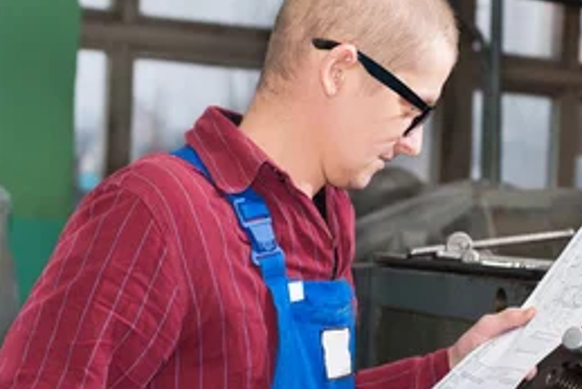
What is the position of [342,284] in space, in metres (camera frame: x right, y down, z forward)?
(0.05, 0.08, 1.30)

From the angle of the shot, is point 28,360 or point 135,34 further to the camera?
point 135,34

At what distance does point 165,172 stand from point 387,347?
2.94 feet

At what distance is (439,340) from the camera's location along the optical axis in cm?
181

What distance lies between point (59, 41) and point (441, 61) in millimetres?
3630

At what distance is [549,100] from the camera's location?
6343 mm

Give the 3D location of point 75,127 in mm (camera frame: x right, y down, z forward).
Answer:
(-718, -224, 4911)

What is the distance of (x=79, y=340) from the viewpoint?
109 centimetres

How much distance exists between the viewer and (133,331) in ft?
3.63

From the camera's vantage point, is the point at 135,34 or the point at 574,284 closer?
the point at 574,284

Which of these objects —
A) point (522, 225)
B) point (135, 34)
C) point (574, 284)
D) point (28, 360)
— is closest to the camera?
point (28, 360)

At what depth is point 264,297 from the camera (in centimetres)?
121

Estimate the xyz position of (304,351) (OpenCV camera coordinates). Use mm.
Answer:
(11, 134, 1228)

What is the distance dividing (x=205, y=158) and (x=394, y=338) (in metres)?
0.80

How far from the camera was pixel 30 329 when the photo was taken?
1.10 m

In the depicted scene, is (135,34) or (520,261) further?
(135,34)

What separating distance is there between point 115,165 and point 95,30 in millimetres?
497

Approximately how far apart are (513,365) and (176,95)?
4.38 metres

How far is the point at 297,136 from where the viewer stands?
125 cm

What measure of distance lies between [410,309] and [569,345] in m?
0.75

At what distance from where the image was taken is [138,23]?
5.43 metres

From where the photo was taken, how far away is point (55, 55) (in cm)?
473

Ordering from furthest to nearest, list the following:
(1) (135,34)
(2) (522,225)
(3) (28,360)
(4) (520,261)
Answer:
(1) (135,34) → (2) (522,225) → (4) (520,261) → (3) (28,360)
